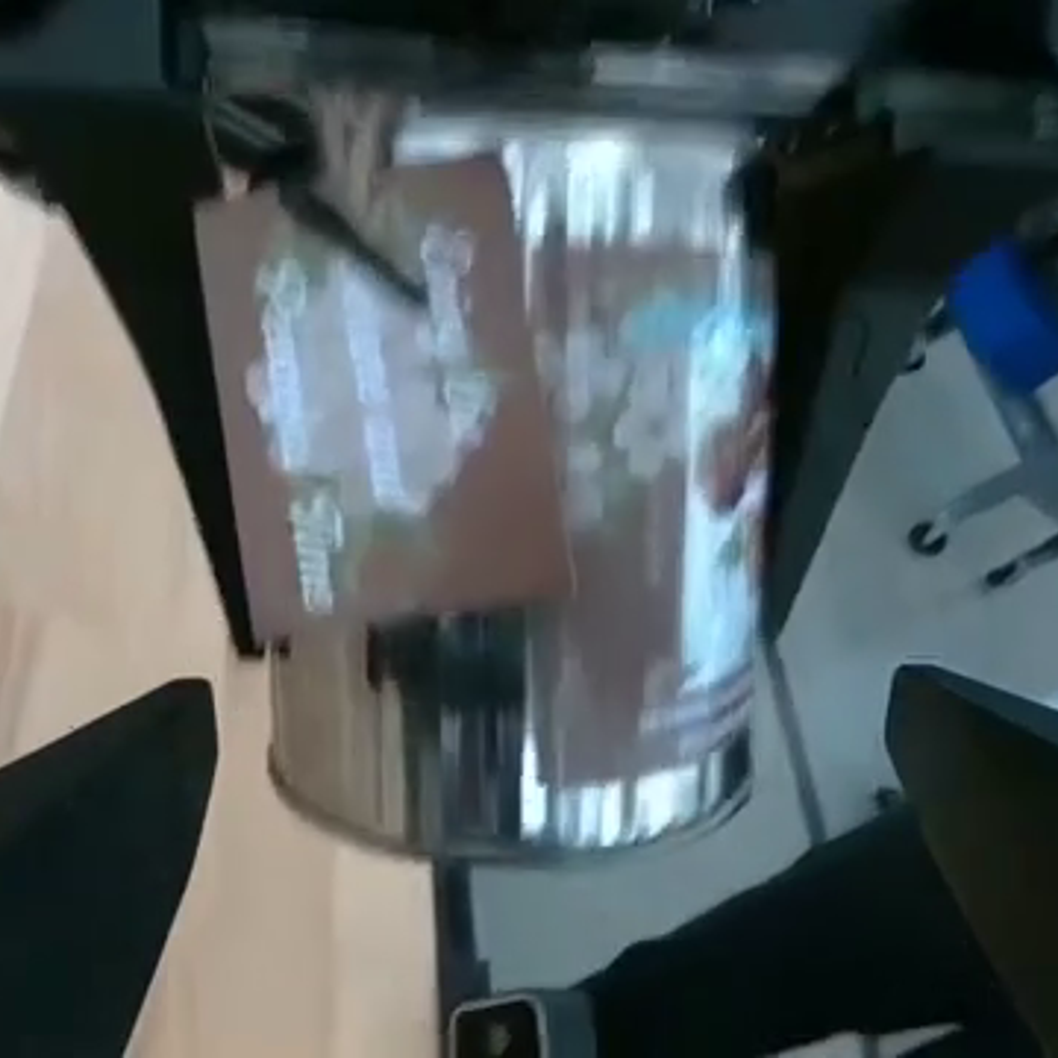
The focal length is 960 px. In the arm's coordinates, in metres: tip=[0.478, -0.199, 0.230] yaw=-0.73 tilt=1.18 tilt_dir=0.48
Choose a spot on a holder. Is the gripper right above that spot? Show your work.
Holder: pixel (527, 512)
Where the gripper would land: (482, 741)
Gap right in the image ≈ -0.010 m (measured parallel to the ground, though from here the point appears right of the landing spot)
Gap up in the image ≈ 0.018 m
Image right, in the arm's axes = (cos(yaw), sin(yaw)) = (cos(-0.73), sin(-0.73)) = (0.745, -0.667)
Image up, in the arm's axes = (-sin(yaw), cos(yaw)) = (0.667, 0.745)
Move = gap right × image right + gap up × image up = -0.010 × (0.745, -0.667) + 0.018 × (0.667, 0.745) = (0.005, 0.020) m
Goal = tip + move = (0.478, -0.199) + (0.005, 0.020) = (0.483, -0.179) m
Distance to move = √(0.005² + 0.020²) = 0.021 m
Lined up (within 0.02 m)? 0.021 ≥ 0.02, so no
